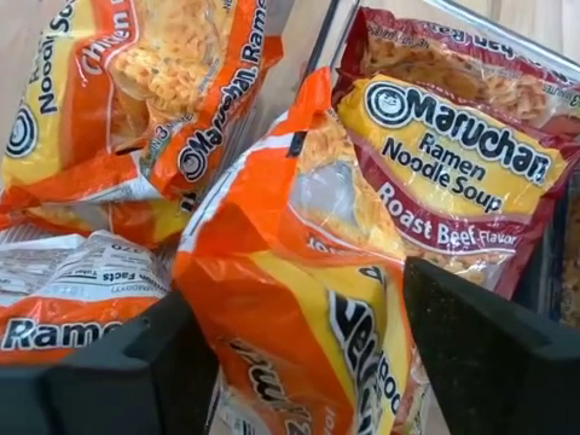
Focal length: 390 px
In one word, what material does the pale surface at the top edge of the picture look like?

Wood

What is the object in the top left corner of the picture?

A packet of ramen noodles

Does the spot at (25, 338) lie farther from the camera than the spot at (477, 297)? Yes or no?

yes

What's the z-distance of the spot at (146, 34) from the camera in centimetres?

16.0

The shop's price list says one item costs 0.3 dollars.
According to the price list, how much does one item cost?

0.3 dollars

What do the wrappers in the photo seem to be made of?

They seem to be made of thin, shiny plastic film.

